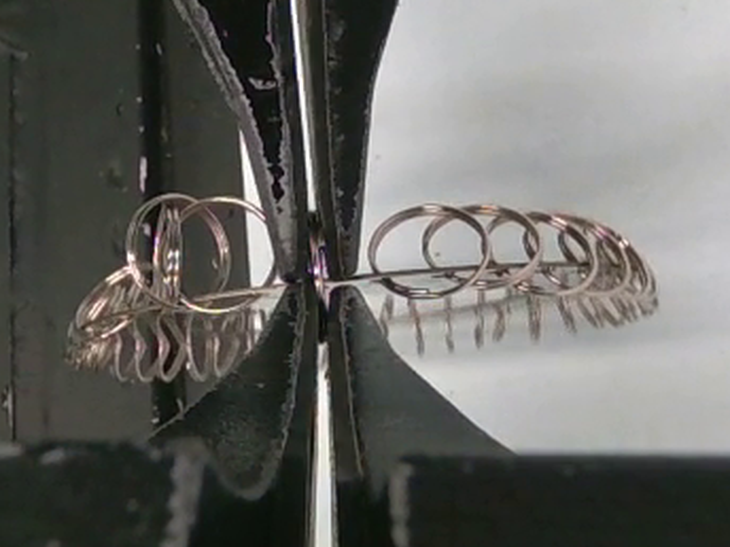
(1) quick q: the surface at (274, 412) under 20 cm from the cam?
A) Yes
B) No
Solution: A
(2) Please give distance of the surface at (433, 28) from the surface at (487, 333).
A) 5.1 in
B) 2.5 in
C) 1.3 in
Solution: A
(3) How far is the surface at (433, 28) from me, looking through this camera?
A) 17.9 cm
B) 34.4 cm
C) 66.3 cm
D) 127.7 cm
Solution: B
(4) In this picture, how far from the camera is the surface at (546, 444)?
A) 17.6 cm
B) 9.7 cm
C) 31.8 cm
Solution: C
